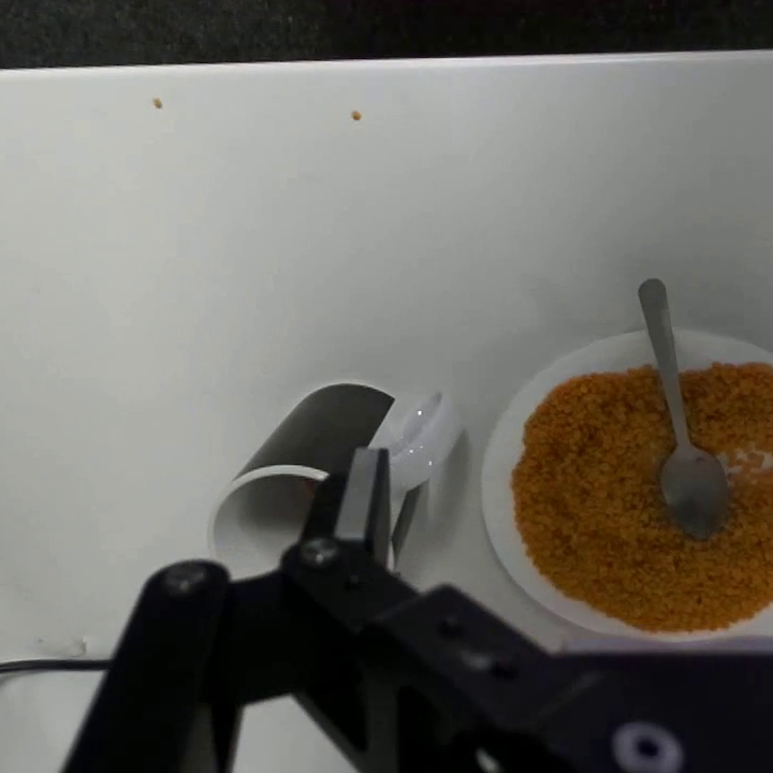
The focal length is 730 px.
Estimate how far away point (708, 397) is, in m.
0.368
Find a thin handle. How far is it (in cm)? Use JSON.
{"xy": [650, 291], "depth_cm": 36.0}
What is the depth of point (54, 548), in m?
0.486
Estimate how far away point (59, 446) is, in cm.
45.2
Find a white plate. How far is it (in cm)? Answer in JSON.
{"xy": [621, 352], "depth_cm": 36.9}
